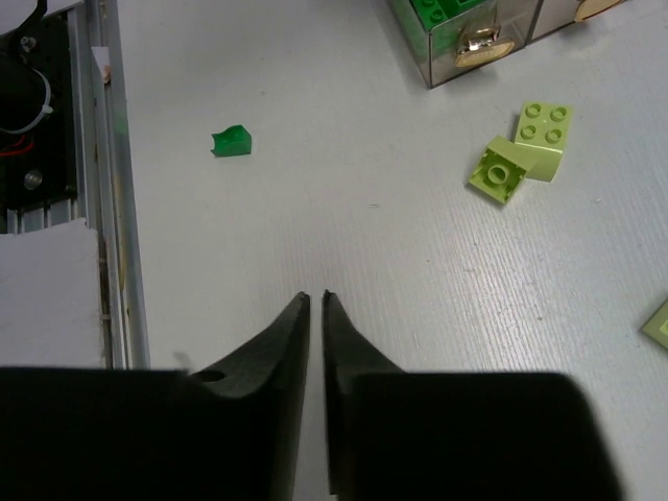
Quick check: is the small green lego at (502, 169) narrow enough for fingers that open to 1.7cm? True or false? false
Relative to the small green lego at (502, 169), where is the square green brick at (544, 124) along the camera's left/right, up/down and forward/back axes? right: 2.9cm; up: 3.1cm; back: 0.0cm
